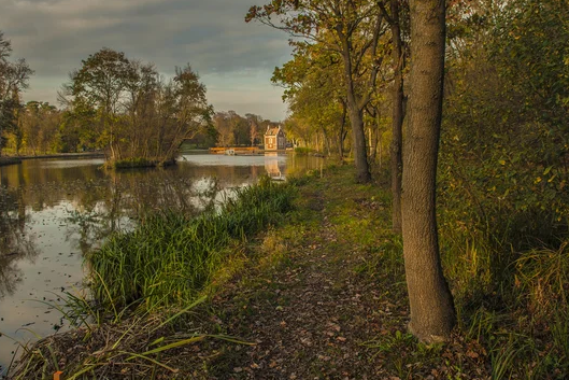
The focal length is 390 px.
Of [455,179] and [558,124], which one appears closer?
[558,124]

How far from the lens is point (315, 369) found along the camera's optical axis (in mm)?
4026

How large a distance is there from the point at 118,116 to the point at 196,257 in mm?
37539

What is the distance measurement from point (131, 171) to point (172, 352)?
35516 millimetres

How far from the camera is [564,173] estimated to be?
162 inches

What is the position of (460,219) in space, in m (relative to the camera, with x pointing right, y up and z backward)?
(2.48, -0.41, -5.47)

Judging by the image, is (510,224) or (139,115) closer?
(510,224)

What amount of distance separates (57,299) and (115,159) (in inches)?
1430

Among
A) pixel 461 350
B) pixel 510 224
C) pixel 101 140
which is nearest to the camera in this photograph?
pixel 461 350

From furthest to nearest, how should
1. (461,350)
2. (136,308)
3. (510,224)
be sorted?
1. (136,308)
2. (510,224)
3. (461,350)

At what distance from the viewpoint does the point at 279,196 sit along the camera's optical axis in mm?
13193

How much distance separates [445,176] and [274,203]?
712 centimetres

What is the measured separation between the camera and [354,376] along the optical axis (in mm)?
3855

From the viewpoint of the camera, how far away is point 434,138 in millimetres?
3644

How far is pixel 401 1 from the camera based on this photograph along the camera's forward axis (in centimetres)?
767

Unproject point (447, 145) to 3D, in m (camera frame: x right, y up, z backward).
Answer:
(2.30, 0.62, -5.46)

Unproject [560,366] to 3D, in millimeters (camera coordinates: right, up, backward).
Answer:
(2402, -1533, -3378)

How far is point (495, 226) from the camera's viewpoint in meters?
5.17

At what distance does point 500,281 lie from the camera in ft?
15.4

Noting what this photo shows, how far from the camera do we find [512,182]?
168 inches

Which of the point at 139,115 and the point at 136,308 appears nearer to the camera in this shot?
the point at 136,308

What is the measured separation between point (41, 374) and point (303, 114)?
1215 inches

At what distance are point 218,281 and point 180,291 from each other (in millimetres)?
664
